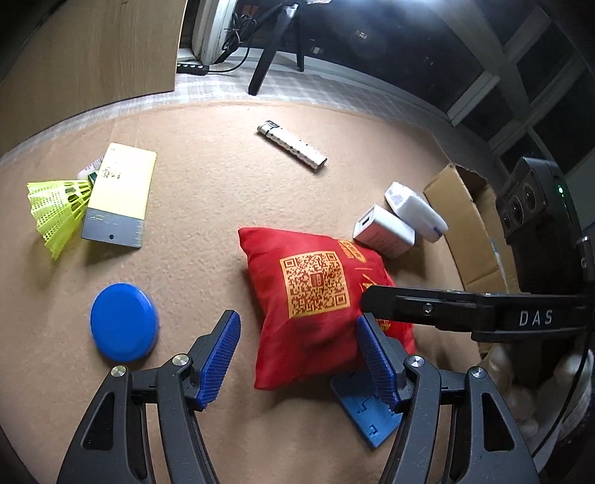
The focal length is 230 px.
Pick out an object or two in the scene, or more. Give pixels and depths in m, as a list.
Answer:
- blue disc (124,322): 0.106 m
- red bag (319,298): 0.120 m
- tan carpet (208,208): 0.170 m
- cardboard box (468,231): 0.226 m

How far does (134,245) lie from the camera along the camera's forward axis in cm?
13.5

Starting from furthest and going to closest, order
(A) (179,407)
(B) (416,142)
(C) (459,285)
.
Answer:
(B) (416,142)
(C) (459,285)
(A) (179,407)

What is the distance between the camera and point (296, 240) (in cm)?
14.2

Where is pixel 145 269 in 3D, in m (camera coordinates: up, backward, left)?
(-0.011, -0.135, 0.106)

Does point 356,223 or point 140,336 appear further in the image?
point 356,223

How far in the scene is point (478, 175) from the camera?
0.283 meters

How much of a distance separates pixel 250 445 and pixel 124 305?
12.2cm

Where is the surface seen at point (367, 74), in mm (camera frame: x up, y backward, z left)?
(470, -440, -183)

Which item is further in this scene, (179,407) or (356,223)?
(356,223)

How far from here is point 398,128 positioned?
36.9 cm

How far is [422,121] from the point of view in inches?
19.02

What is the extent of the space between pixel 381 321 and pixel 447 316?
0.047m

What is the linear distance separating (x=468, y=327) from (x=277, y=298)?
0.095 meters

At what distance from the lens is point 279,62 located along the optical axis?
33.6cm

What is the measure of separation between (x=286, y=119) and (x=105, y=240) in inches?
9.51

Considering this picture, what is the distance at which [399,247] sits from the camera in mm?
189

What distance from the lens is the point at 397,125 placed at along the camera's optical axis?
37.6cm
